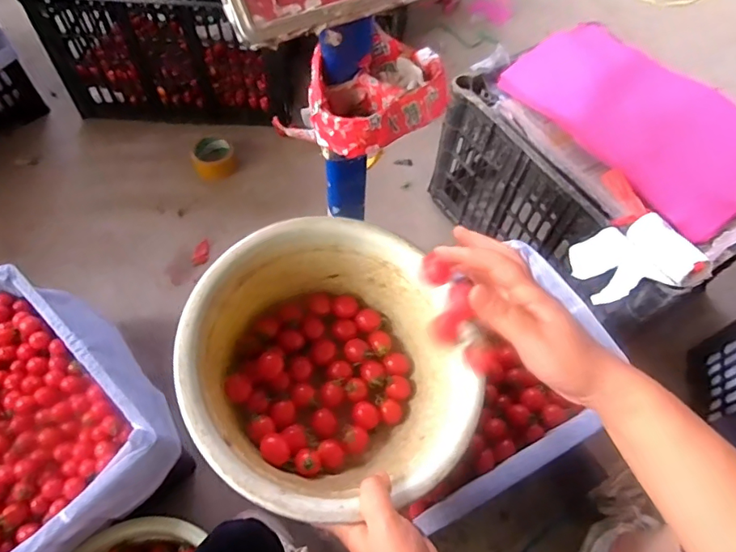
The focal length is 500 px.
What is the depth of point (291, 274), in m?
0.407
